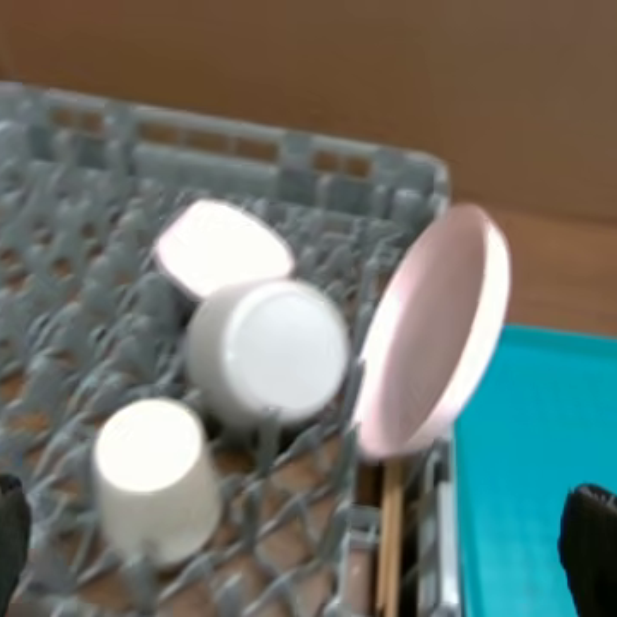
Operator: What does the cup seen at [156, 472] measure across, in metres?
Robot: 0.066 metres
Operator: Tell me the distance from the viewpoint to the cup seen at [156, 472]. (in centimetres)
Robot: 29.1 centimetres
